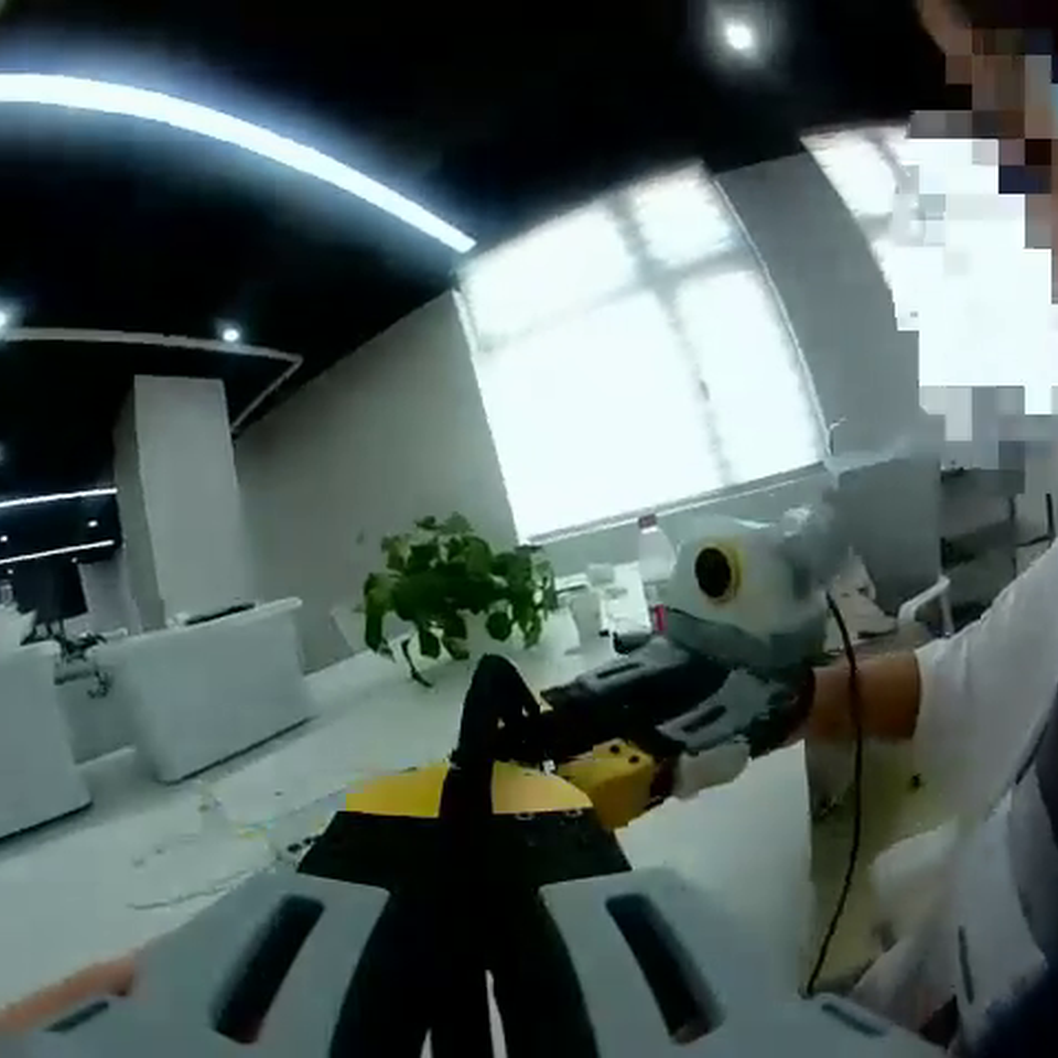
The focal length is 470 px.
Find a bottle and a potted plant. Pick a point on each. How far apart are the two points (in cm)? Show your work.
Bottle: pixel (646, 543), depth ≈ 68.4 cm
Potted plant: pixel (452, 589), depth ≈ 90.6 cm
Difference in the image plane ≈ 32.0 cm
Depth difference = 90.6 - 68.4 = 22.2 cm
Distance = √(difference in the image plane² + depth difference²) = √(32.0² + 22.2²) = 38.9 cm
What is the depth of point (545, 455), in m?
2.654
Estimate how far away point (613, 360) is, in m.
2.339
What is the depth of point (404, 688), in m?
0.916
